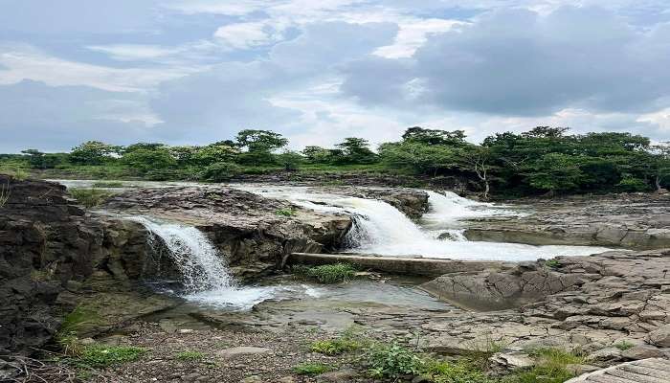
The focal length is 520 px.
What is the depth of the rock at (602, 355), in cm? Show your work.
Opposite edges: (586, 357), (621, 352)
Real size ≈ 33.7 cm
Apparent size = √((621 − 586)² + (357 − 352)²) = 35 px
Distance from the camera = focal length × real size / apparent size = 520 × 33.7 / 35 = 500.7 cm
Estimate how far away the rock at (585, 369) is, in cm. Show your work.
Opposite edges: (566, 368), (600, 368)
Real size ≈ 30.8 cm
Apparent size = 600 − 566 = 34 px
Distance from the camera = focal length × real size / apparent size = 520 × 30.8 / 34 = 471.1 cm
